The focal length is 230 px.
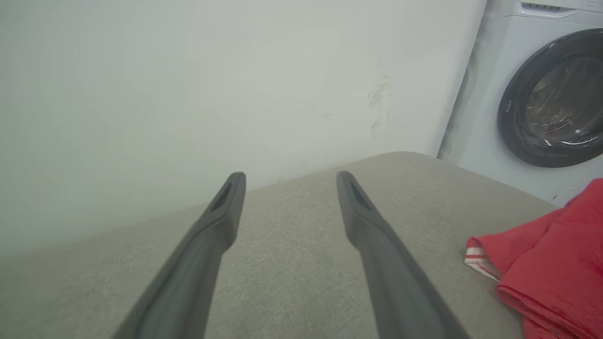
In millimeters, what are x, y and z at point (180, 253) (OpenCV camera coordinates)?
(-34, 26, 64)

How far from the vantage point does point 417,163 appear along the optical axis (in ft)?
1.672

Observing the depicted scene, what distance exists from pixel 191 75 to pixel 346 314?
0.422m

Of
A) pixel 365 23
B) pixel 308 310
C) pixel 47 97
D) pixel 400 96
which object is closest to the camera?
pixel 308 310

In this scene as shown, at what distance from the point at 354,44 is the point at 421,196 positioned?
0.413 meters

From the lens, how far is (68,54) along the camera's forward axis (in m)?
0.305

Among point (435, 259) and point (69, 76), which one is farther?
point (69, 76)

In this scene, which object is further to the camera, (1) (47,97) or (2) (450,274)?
(1) (47,97)

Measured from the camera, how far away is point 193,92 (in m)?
0.415

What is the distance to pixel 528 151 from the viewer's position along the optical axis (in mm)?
872

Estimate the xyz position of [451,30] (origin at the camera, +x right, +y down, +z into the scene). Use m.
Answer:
(0.518, -0.449, 0.767)

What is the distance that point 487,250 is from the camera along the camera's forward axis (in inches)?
9.44

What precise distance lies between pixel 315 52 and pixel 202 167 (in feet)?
1.172

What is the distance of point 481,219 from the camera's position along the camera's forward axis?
330 millimetres

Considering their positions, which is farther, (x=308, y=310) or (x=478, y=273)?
(x=478, y=273)

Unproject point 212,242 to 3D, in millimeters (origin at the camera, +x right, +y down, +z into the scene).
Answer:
(-27, 25, 69)

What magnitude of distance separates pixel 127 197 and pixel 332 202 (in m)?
0.372

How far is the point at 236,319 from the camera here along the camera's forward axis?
0.605 feet

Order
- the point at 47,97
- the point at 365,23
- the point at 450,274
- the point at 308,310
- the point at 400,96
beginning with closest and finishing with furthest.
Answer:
the point at 308,310, the point at 450,274, the point at 47,97, the point at 365,23, the point at 400,96

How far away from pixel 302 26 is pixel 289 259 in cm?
46.1

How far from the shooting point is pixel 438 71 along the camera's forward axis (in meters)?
0.808

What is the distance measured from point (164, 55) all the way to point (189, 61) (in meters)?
0.039

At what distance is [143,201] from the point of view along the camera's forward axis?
0.431 meters
